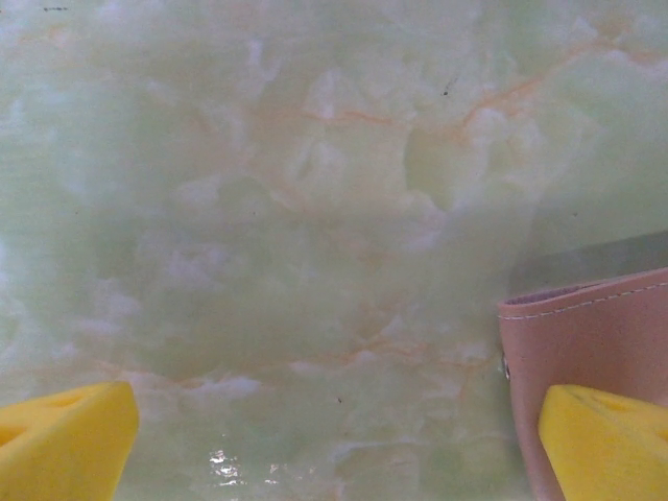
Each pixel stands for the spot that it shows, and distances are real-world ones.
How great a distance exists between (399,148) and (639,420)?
72 mm

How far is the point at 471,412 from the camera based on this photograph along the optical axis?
102 millimetres

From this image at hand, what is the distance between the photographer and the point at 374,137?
10.1 cm

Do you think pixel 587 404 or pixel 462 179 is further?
pixel 462 179

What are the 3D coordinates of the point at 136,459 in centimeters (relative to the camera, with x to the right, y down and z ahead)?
(-4.9, 5.2, 10.1)

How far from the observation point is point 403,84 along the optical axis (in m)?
0.101

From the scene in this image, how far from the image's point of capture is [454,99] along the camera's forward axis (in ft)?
0.331

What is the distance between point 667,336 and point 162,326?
0.117 meters

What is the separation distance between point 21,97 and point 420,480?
137mm

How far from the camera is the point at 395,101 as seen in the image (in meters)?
0.101

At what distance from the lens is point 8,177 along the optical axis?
0.327 feet

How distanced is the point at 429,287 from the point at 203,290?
5.6cm

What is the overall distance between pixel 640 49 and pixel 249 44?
0.318ft

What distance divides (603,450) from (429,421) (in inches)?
1.54

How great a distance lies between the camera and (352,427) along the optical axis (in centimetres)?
10.2

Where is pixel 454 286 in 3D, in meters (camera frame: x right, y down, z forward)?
(0.030, 0.009, 0.101)

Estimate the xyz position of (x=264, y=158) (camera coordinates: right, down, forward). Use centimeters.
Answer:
(-1.7, -2.3, 10.0)

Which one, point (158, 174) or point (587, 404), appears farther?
point (158, 174)

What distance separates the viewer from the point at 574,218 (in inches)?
4.00

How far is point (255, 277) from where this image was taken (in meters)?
0.101

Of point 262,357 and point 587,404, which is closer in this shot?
point 587,404
